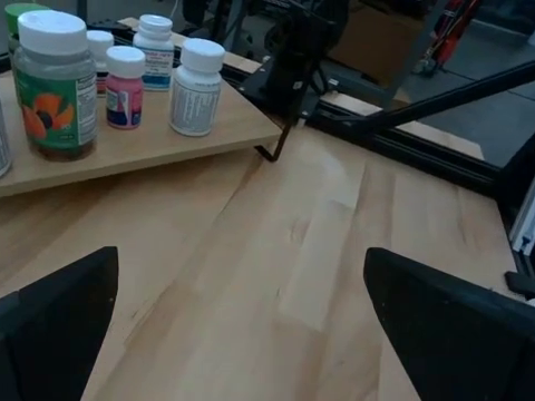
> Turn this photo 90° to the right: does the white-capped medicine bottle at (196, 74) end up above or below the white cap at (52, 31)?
Below.
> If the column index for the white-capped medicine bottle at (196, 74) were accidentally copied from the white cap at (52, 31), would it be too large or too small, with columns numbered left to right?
Too small.
